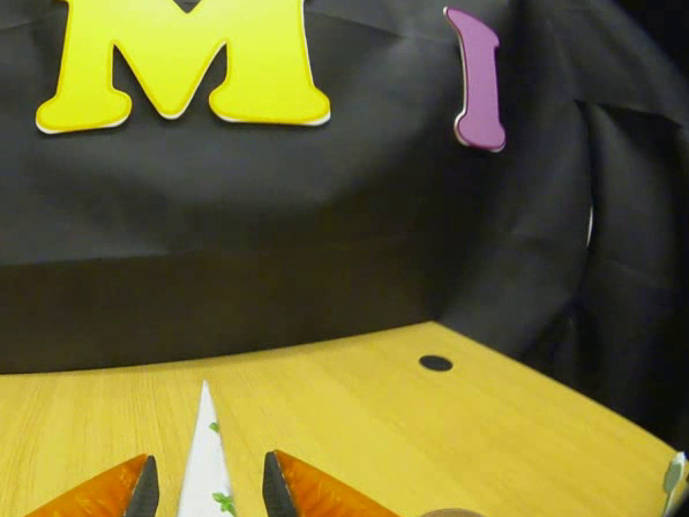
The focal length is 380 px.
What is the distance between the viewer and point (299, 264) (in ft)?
1.574

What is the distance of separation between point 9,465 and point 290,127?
509 millimetres

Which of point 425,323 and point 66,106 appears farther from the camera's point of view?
point 425,323

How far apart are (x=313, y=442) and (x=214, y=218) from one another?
0.290 metres

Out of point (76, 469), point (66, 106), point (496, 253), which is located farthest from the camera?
point (496, 253)

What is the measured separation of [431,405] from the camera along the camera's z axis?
0.393m

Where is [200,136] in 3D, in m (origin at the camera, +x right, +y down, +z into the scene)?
(-0.152, -0.164, 0.381)

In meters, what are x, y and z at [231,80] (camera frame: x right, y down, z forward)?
(-0.113, -0.249, 0.387)

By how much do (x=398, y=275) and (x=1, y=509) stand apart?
0.592 meters

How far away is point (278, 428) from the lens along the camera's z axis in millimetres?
308

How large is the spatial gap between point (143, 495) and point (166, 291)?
0.339 metres

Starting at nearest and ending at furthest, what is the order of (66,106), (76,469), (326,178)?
(76,469) < (66,106) < (326,178)

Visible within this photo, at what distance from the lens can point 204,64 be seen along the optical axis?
0.371 m

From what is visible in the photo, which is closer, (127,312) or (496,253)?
(127,312)

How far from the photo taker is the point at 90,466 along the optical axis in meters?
0.199

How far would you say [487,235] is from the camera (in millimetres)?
647

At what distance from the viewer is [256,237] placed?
43.4 centimetres

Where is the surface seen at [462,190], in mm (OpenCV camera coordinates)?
(205, -130, 600)

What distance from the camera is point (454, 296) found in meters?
0.656

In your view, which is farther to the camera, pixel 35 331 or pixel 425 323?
pixel 425 323

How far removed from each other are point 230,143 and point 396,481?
424mm

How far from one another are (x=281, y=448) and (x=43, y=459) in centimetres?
21.3

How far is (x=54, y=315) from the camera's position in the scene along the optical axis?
1.033ft
